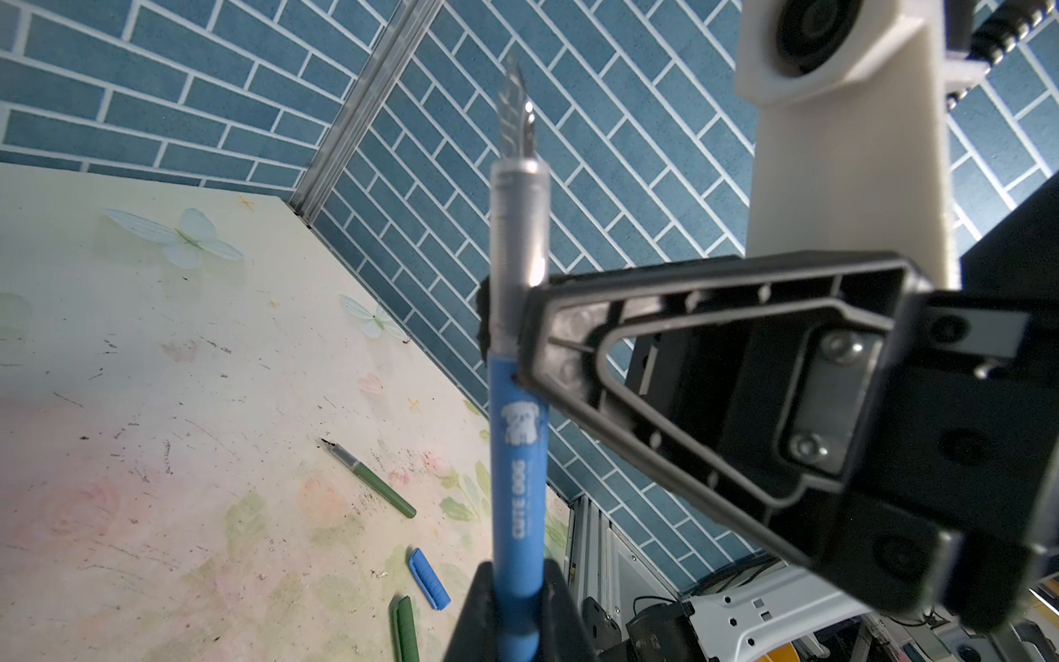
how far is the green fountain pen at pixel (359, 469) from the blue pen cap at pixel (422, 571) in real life 11.5 centimeters
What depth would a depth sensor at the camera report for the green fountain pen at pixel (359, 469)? 38.9 centimeters
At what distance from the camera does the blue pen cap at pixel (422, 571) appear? 36.7 centimeters
